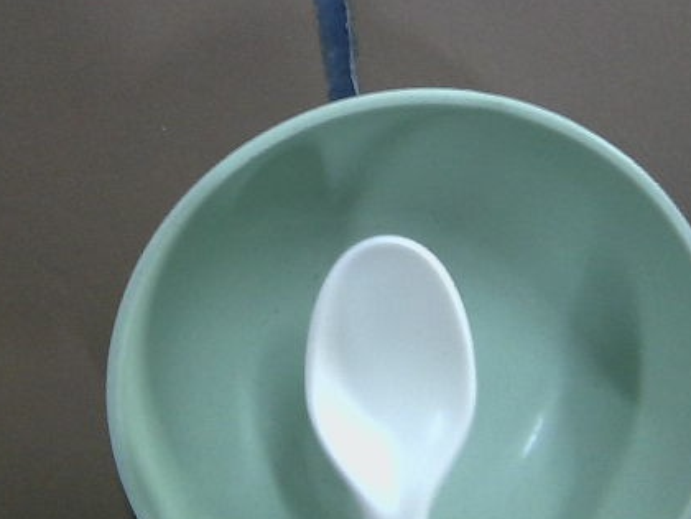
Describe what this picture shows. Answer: A white spoon rests in a round pale green bowl on a brown surface with a dark blue strip running across it.
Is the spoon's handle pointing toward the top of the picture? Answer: No, the handle points toward the bottom of the picture.
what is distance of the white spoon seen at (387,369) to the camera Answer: Approx. 18.2 cm.
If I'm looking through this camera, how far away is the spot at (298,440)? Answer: Approx. 21.5 cm.
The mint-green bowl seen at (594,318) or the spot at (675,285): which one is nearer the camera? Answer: The spot at (675,285).
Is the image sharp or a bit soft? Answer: A bit soft and grainy
